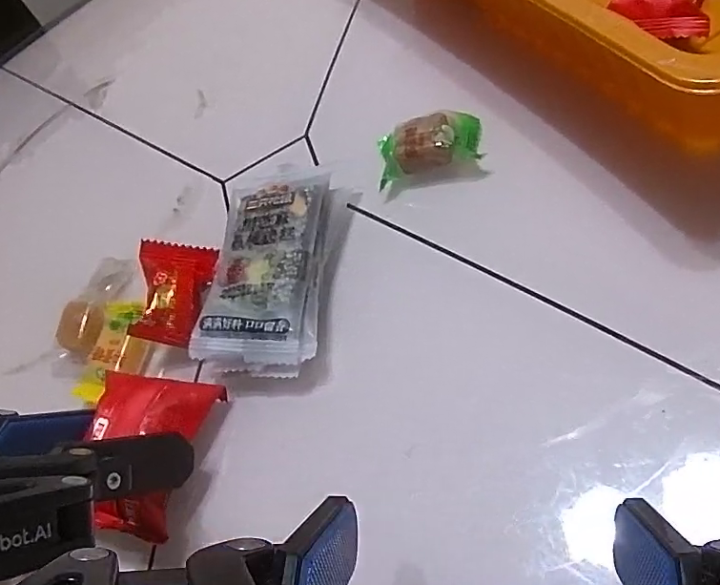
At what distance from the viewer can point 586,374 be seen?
0.692 ft

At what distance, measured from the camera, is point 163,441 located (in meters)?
0.222

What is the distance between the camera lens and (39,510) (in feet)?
0.508

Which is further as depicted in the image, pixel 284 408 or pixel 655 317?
pixel 284 408

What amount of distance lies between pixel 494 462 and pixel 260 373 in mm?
88

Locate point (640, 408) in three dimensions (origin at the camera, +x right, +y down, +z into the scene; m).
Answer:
(0.082, 0.034, 0.198)

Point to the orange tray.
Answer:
(678,102)

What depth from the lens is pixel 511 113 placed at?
283 millimetres

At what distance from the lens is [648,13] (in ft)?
0.841

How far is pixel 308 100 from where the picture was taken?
341 mm

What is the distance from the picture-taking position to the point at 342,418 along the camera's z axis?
0.781 feet

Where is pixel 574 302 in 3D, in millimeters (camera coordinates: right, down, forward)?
(70, 3, 226)

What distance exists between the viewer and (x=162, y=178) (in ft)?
1.165

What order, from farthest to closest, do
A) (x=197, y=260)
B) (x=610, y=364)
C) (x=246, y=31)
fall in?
(x=246, y=31)
(x=197, y=260)
(x=610, y=364)

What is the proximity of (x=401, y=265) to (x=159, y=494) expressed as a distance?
0.120 metres

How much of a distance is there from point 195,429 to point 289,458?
37 millimetres

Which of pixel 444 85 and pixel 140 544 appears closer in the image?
pixel 140 544

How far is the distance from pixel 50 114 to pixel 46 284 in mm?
171
